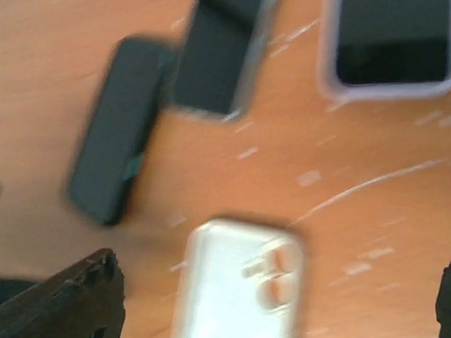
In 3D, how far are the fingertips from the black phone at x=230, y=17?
About 222 mm
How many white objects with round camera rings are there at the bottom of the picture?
There is one.
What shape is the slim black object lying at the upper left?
It is a long rectangle with rounded corners.
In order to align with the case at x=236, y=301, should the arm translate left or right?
Left
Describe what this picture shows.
A blurry view of several phone-like objects, some dark and some pale, lying on a scuffed orange-brown surface, with dark gripper tips at the lower edges.
